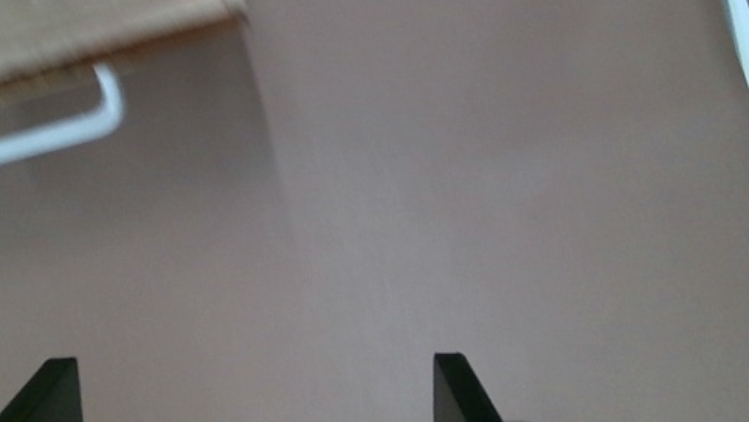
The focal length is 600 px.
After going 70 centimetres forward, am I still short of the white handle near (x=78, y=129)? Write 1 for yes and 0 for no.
0
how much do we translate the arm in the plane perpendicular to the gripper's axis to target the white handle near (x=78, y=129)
15.2 centimetres left, then 3.9 centimetres up
